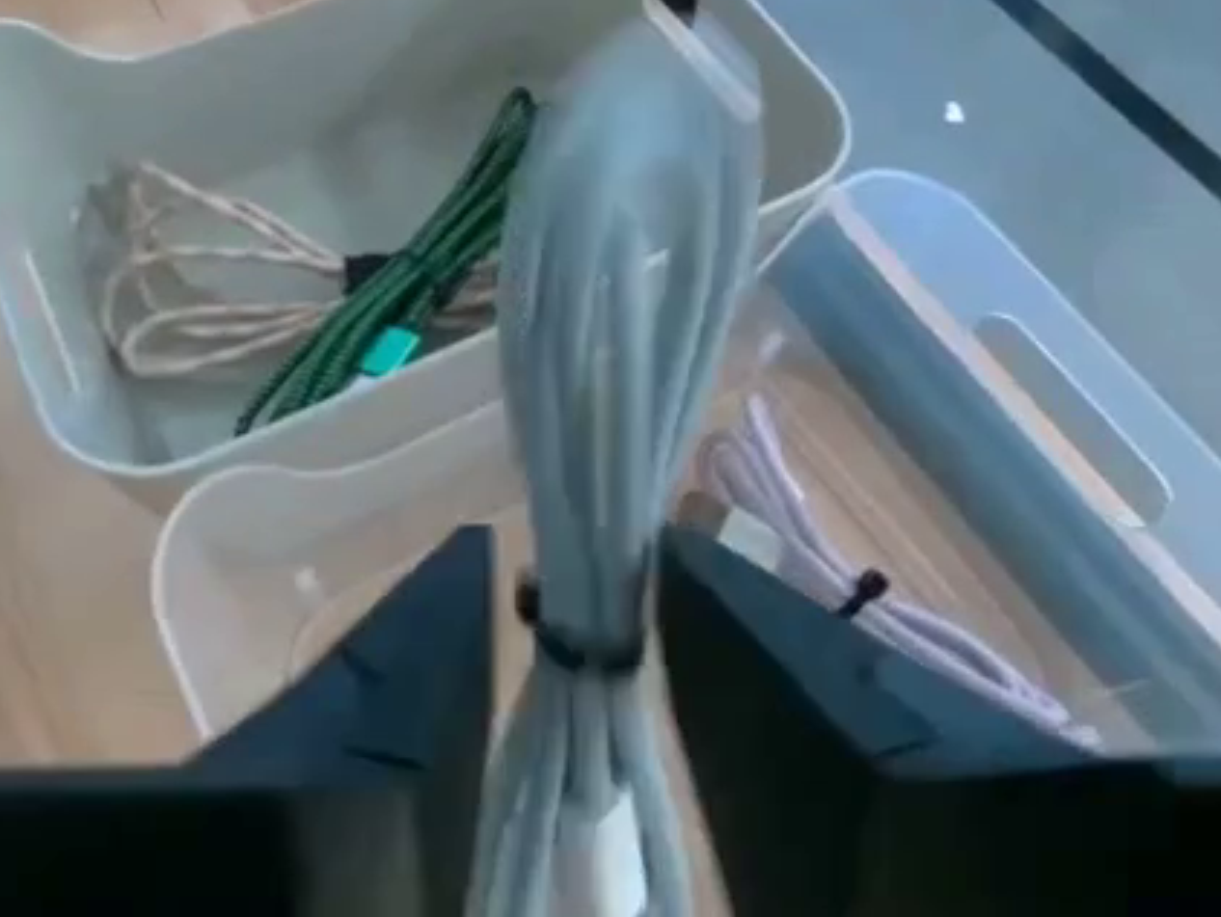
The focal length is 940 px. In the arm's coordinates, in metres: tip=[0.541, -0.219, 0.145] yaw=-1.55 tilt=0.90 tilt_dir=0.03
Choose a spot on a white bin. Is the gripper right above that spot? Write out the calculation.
White bin: pixel (316, 111)
Going straight down, the gripper lands at: (589, 559)
Gap right in the image ≈ -0.071 m
Gap up in the image ≈ 0.194 m
Image right, in the arm's axes = (cos(yaw), sin(yaw)) = (cos(-1.55), sin(-1.55)) = (0.021, -1.000)
Image up, in the arm's axes = (-sin(yaw), cos(yaw)) = (1.000, 0.021)
Move = gap right * image right + gap up * image up = -0.071 * (0.021, -1.000) + 0.194 * (1.000, 0.021) = (0.193, 0.075) m
New position = tip + move = (0.541, -0.219) + (0.193, 0.075) = (0.734, -0.144) m
Length of the move = sqrt(0.193^2 + 0.075^2) = 0.207 m
Lined up (within 0.02 m)? 0.207 >= 0.02, so no
